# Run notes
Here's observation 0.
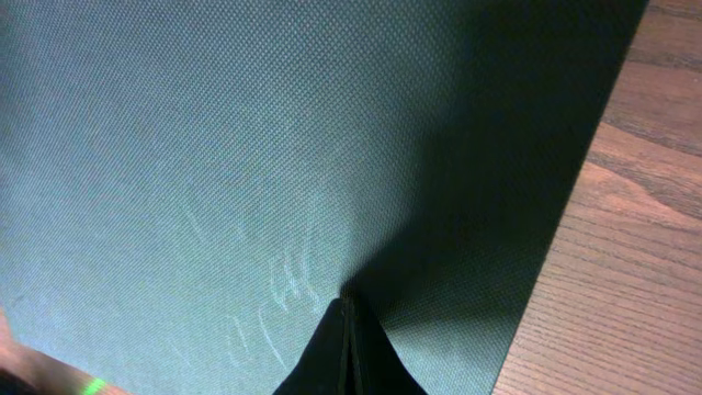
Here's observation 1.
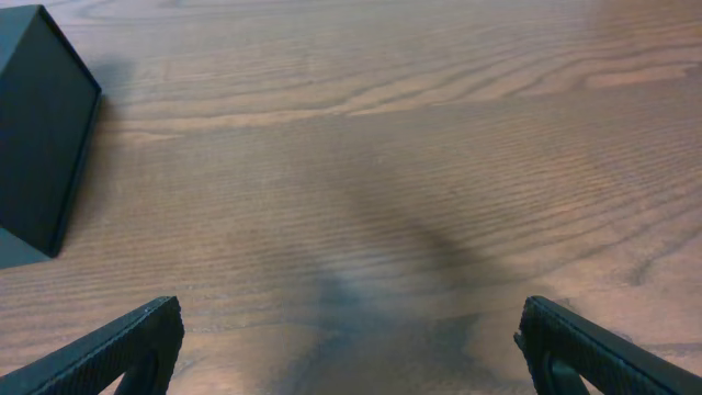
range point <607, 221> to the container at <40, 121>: 40.1 centimetres.
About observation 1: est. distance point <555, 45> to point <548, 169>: 18.0 centimetres.
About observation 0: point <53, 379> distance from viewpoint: 36.4 centimetres.
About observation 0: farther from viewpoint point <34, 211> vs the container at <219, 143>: Point <34, 211>.
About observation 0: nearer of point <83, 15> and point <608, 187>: Point <83, 15>.
